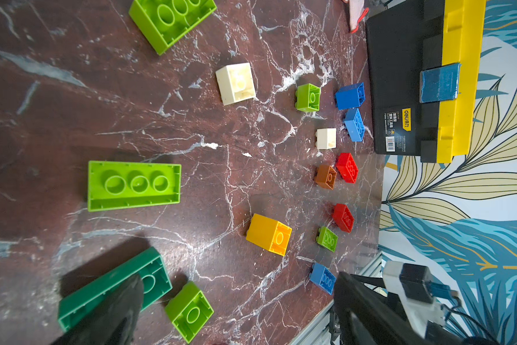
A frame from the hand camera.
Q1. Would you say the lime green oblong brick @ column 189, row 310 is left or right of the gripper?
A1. left

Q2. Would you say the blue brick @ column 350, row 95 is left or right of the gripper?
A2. right

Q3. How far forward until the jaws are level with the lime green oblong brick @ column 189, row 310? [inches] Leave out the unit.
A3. 1.6

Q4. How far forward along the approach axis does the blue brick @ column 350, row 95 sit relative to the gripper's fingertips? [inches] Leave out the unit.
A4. 12.5

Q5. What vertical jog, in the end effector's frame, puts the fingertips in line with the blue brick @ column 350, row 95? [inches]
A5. 1.6 up

